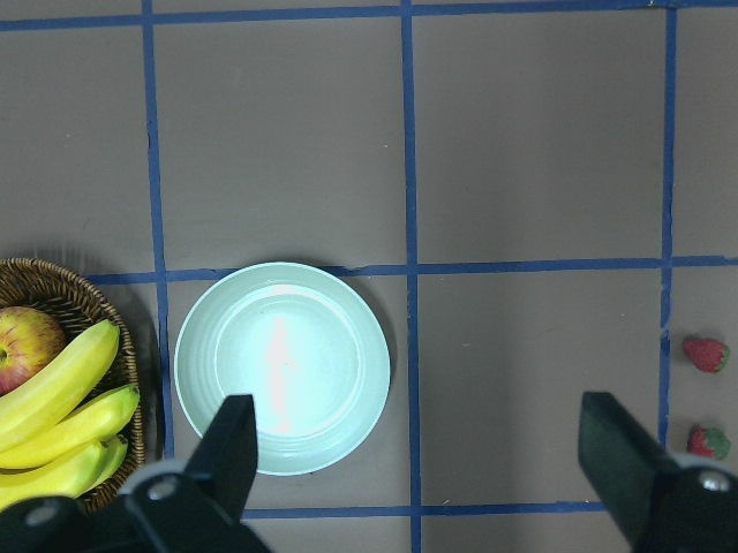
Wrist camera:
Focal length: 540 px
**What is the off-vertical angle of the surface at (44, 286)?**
About 49°.

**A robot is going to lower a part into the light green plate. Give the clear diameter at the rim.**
About 185 mm.

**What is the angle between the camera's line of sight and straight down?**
About 5°.

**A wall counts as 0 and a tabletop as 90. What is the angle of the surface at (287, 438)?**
About 76°.

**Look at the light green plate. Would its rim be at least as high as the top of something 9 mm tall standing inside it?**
Yes.

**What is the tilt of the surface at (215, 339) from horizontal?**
About 18°.

